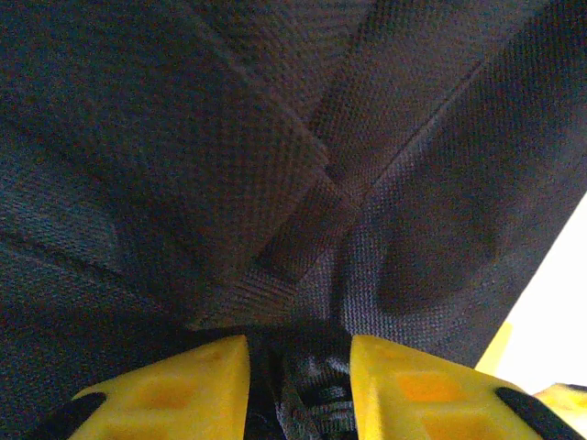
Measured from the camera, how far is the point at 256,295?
3.10 inches

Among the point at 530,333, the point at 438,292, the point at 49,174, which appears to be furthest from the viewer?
the point at 530,333

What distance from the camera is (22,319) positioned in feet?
0.24

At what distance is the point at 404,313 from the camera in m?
0.10

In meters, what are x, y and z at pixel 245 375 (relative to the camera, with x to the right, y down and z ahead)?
(-0.011, 0.036, 0.082)

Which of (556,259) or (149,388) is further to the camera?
(556,259)

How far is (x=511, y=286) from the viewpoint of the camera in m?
0.10

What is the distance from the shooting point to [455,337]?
3.98 inches

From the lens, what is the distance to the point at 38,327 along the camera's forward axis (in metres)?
0.07

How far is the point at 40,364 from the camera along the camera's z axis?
0.08 metres

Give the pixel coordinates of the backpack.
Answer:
[275,137]

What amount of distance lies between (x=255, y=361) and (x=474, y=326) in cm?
6.3

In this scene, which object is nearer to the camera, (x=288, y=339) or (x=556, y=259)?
(x=288, y=339)

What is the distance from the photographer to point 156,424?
0.194 feet

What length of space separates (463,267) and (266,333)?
0.06 meters

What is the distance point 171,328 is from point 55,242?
0.03 metres

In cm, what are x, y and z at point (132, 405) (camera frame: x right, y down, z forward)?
(-2.8, 3.2, 6.1)
